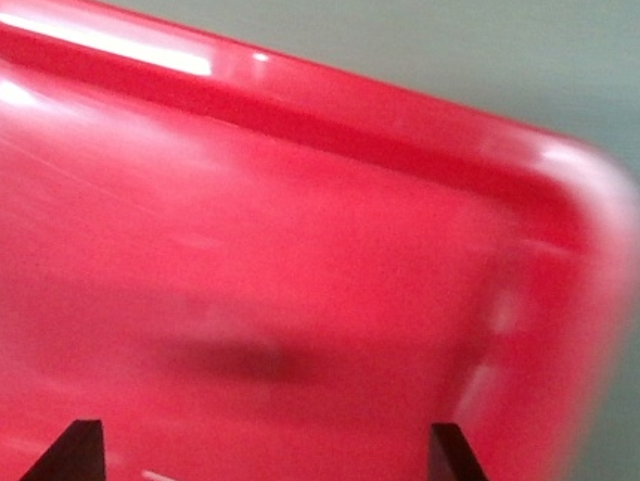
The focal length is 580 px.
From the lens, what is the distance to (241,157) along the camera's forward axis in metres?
0.189

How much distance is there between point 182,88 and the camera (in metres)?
0.163

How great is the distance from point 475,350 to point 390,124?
0.091 meters

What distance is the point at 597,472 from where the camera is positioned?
8.67 inches

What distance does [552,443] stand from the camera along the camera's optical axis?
0.184 m

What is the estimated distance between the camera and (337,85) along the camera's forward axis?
6.17 inches

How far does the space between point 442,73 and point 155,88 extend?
0.297 feet

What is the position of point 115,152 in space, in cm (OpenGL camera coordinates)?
(-6.8, 2.9, -18.9)

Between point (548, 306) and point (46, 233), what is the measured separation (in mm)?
168

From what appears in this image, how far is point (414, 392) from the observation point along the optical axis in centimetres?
20.9

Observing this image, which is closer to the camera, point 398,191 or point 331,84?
point 331,84

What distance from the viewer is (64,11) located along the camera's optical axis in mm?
149

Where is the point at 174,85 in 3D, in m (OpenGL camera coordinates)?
(-0.041, 0.044, -0.162)

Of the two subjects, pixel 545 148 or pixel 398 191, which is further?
pixel 398 191

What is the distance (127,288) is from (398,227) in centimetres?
9.6

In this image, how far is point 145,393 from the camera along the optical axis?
0.683ft

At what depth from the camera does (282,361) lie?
0.205 m

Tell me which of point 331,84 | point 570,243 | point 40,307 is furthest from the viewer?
point 40,307

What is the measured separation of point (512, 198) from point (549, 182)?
24 mm

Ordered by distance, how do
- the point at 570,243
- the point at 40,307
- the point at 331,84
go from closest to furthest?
1. the point at 331,84
2. the point at 570,243
3. the point at 40,307

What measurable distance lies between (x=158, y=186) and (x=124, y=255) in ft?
0.089

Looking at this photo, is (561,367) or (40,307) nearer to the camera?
(561,367)

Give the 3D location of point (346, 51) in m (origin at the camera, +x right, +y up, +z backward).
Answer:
(0.008, 0.061, -0.185)
